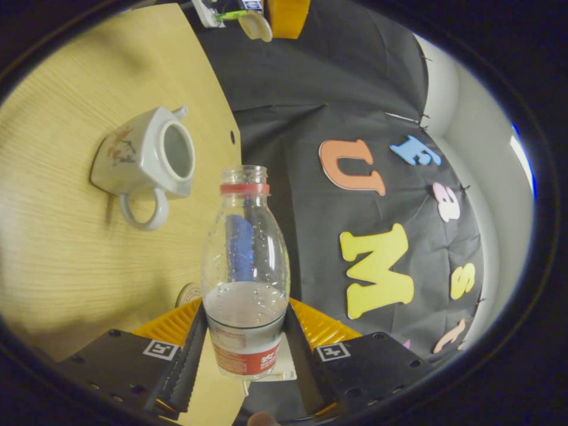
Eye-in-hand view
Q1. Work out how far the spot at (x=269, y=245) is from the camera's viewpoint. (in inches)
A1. 4.3

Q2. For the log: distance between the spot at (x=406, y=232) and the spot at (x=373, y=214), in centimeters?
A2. 18.6

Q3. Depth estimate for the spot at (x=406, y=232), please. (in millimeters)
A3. 687

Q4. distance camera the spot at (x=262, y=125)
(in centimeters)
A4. 92.9

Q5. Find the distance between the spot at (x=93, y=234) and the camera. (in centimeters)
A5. 10.2

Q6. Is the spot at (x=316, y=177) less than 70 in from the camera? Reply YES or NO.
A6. YES

